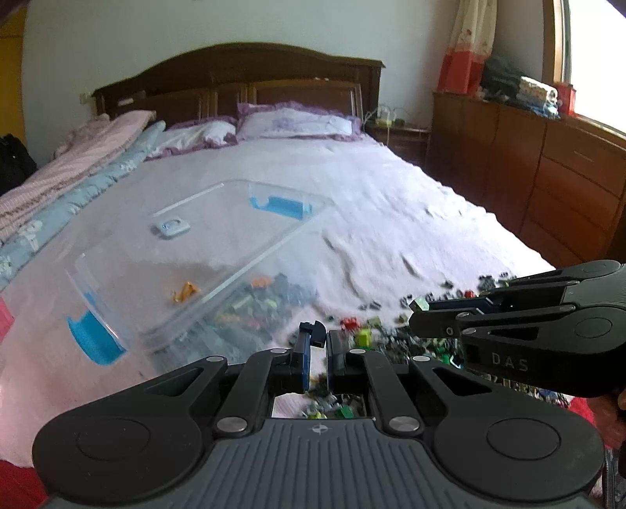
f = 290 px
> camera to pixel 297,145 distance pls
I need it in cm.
approximately 135.8 cm
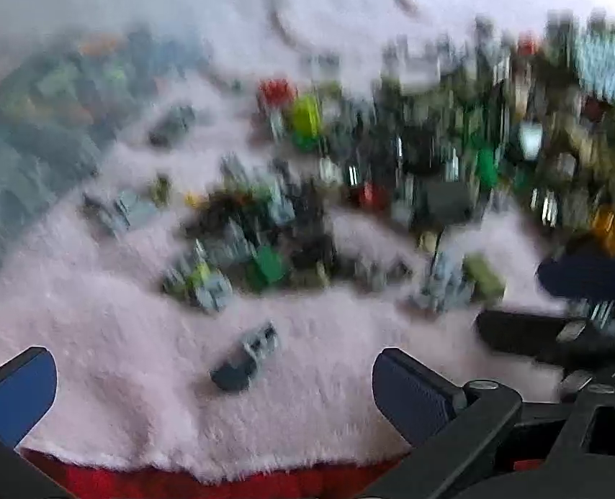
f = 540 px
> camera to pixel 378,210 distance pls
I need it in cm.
approximately 26.6 cm
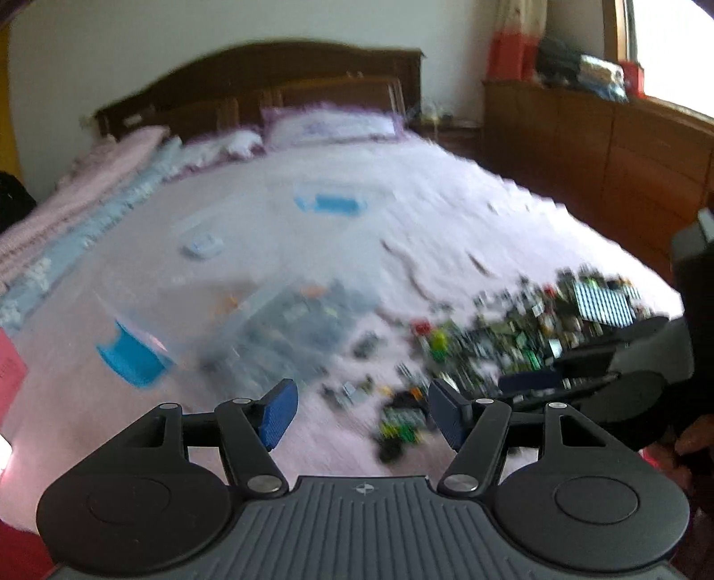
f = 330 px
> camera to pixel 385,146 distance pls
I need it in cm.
approximately 133.4 cm
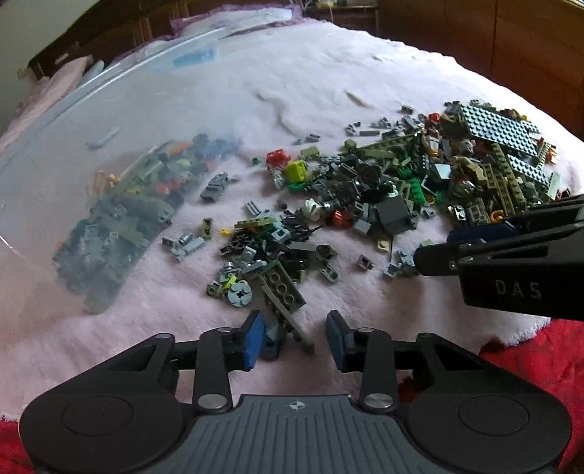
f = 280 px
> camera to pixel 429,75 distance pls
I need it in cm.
approximately 41.9 cm
